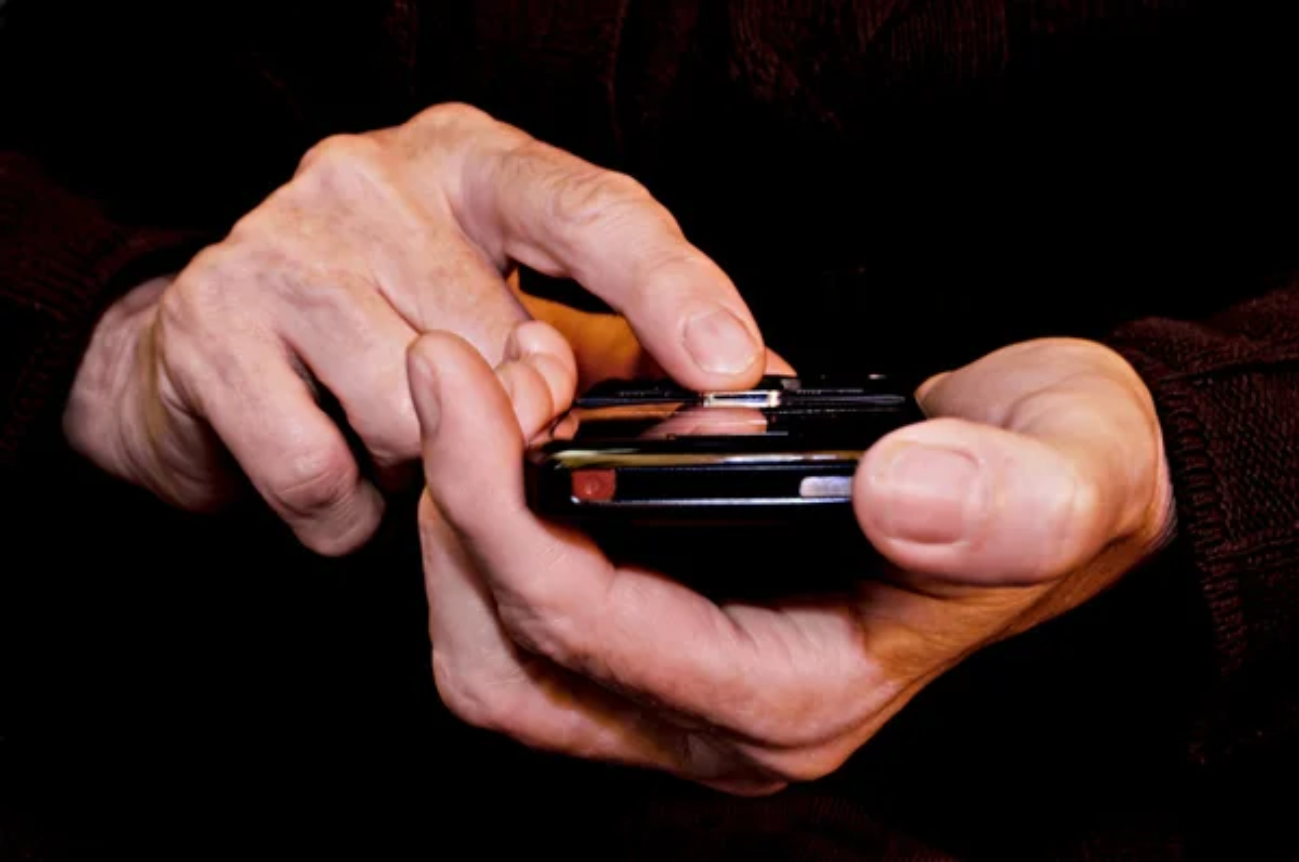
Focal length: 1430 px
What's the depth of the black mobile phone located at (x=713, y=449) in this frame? 8.4 in
